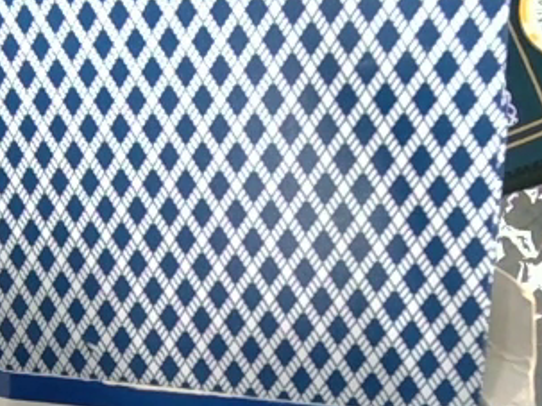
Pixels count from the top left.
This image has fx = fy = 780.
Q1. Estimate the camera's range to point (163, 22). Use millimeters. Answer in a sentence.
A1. The estimated depth of point (163, 22) from the camera is 85 mm.

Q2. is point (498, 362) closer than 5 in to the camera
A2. yes

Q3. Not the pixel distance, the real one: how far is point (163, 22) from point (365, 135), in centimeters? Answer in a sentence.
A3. Taking depth into account, point (163, 22) and point (365, 135) are 2.5 cm apart.

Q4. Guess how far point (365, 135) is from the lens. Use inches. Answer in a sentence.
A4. The camera sees point (365, 135) at a depth of 3.2 in.

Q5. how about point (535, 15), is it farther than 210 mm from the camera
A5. yes

